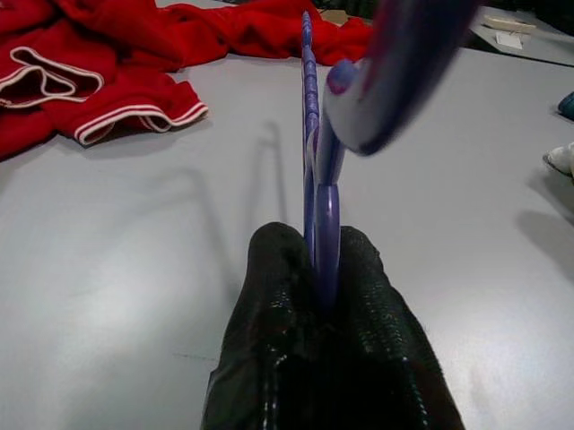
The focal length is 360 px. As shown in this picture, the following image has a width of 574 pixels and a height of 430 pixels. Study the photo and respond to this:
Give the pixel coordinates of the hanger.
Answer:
[310,134]

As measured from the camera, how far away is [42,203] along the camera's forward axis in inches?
8.48

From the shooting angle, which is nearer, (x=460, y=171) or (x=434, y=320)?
(x=434, y=320)

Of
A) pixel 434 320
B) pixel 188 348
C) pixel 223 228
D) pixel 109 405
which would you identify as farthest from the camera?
pixel 223 228

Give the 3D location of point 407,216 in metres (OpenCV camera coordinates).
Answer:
(0.087, 0.002, 0.264)

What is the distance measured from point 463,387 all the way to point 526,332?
0.197 feet

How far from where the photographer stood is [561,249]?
26.6 centimetres

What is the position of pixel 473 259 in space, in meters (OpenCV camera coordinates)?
(0.123, 0.030, 0.241)

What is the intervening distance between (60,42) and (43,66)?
0.205 ft

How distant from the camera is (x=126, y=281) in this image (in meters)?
0.184

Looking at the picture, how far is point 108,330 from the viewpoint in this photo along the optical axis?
0.536ft

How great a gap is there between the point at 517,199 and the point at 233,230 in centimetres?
24.2

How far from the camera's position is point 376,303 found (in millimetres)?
64

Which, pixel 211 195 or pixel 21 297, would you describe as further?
pixel 211 195

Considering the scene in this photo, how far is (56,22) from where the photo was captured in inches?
13.22

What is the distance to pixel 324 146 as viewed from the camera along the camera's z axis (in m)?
0.067

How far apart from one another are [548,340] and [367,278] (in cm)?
19.1

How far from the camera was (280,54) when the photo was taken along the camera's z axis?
0.468 m
